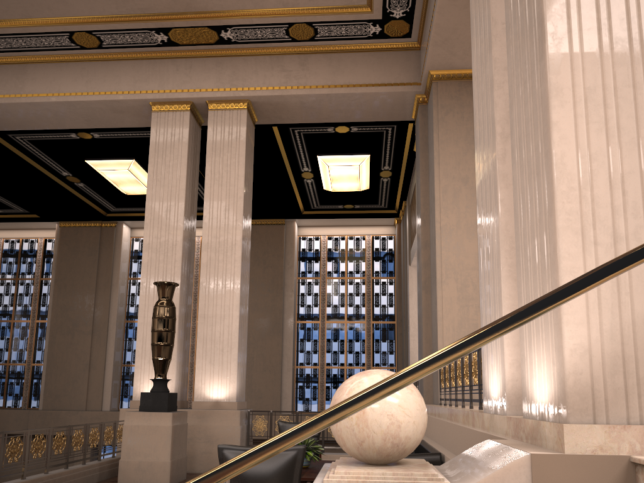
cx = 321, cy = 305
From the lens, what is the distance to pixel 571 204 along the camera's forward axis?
2563 millimetres

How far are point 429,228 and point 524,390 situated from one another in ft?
21.1

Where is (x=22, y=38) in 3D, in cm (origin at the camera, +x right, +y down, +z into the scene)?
(-516, -461, 956)

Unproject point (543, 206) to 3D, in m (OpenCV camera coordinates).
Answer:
(1.10, -0.49, 2.75)

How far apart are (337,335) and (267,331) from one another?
208cm

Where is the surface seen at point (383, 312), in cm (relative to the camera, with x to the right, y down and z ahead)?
(184, 23, 1643)

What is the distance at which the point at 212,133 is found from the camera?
978 centimetres

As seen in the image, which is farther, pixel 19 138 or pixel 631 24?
pixel 19 138

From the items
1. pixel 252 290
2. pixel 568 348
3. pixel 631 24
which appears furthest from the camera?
pixel 252 290

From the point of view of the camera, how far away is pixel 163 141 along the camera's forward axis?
387 inches

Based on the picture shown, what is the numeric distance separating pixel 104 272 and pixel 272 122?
8.59 metres

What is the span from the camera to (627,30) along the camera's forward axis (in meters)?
2.68

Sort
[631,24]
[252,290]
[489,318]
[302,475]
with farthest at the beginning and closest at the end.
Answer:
[252,290] > [302,475] > [489,318] > [631,24]

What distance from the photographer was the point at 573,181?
102 inches

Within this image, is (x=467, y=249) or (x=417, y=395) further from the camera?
(x=467, y=249)

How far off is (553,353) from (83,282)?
1627cm

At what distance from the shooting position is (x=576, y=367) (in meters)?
2.44

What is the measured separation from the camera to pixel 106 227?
55.3ft

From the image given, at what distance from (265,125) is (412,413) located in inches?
359

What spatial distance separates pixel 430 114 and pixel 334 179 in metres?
4.36

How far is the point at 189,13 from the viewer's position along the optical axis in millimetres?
8990

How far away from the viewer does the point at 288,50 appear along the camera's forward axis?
31.9 ft
